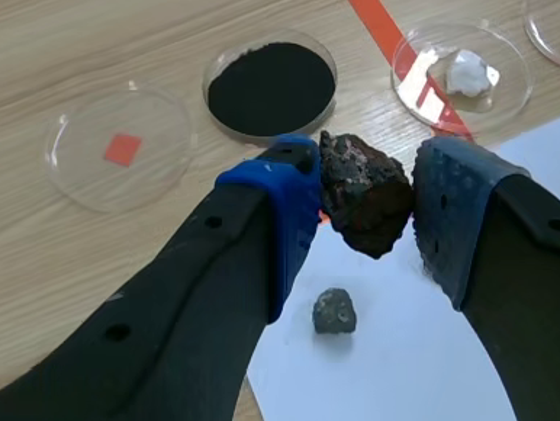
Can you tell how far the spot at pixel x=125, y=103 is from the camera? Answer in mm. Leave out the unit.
382
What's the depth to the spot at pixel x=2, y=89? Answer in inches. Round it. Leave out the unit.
16
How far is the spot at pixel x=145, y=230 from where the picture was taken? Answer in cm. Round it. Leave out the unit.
34
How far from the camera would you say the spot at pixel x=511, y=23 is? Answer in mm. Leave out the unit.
379
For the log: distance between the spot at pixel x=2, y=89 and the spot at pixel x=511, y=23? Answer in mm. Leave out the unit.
355
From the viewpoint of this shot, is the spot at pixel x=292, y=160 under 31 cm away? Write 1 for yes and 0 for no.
1
